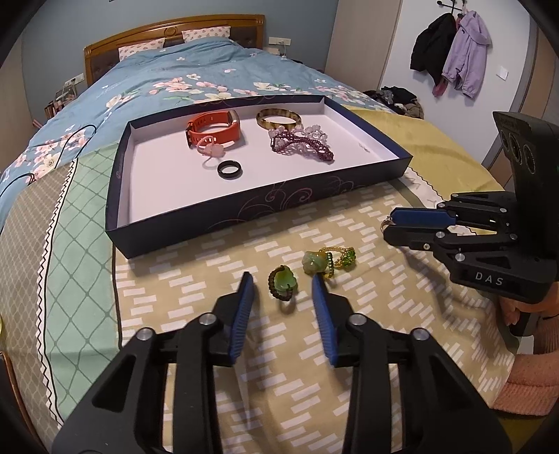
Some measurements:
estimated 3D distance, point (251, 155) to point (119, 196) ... 0.135 m.
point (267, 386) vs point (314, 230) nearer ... Point (267, 386).
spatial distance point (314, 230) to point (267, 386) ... 0.114 m.
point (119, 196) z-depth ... 0.133 m.
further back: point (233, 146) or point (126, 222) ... Point (233, 146).
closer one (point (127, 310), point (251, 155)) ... Point (127, 310).
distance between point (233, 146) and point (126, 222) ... 0.138 m.
